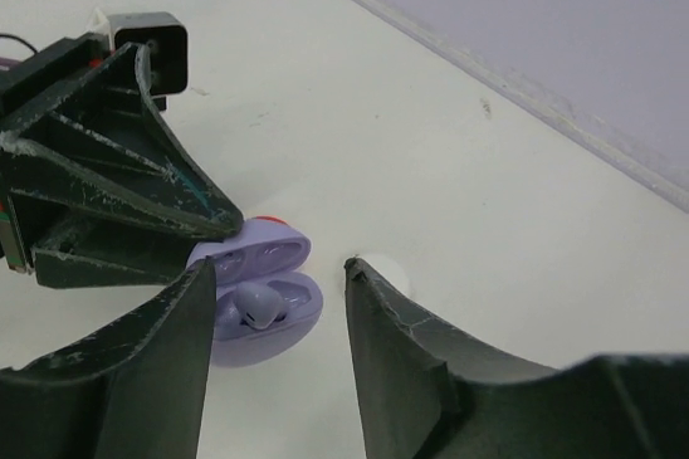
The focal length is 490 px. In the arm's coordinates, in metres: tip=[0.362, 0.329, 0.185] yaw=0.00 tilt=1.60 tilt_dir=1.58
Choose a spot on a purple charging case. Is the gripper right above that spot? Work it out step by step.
Purple charging case: at (265, 254)
Going straight down, the gripper lands at: (273, 297)
Error right in the picture ≈ -0.003 m
Error up in the picture ≈ 0.016 m
Picture right, in the arm's axes = (cos(yaw), sin(yaw)) = (cos(0.00), sin(0.00)) = (1.000, 0.000)
Picture up, in the arm's axes = (-sin(yaw), cos(yaw)) = (0.000, 1.000)
Move = error right × picture right + error up × picture up = -0.003 × (1.000, 0.000) + 0.016 × (0.000, 1.000) = (-0.003, 0.016) m
Goal = tip + move = (0.362, 0.329) + (-0.003, 0.016) = (0.359, 0.345) m
Distance to move = √((-0.003)² + 0.016²) = 0.016 m
Lined up (within 0.02 m)? 0.016 < 0.02, so yes
